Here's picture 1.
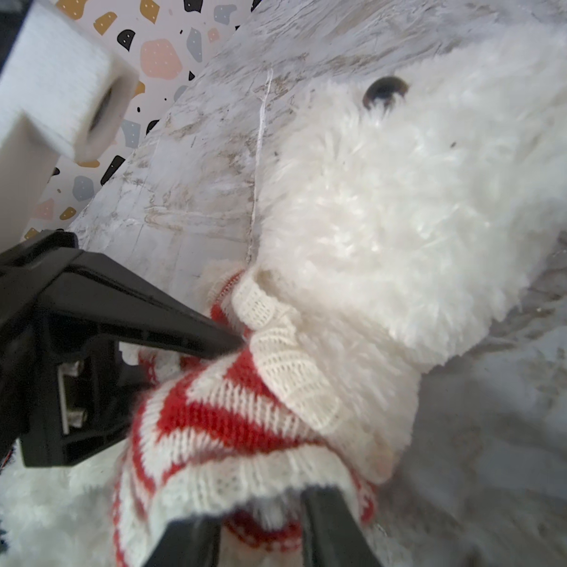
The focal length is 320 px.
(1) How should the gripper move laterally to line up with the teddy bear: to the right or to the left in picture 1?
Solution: Right.
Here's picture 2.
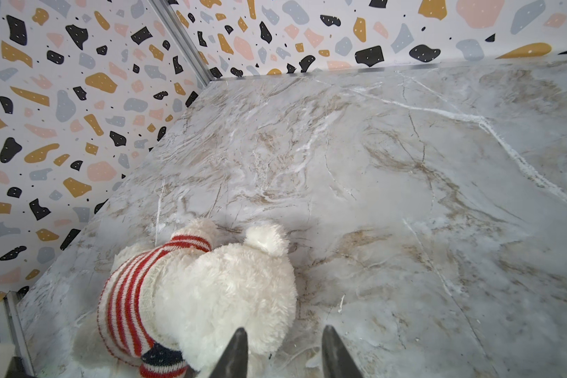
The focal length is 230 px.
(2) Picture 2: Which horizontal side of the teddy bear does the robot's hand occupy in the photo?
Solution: Right.
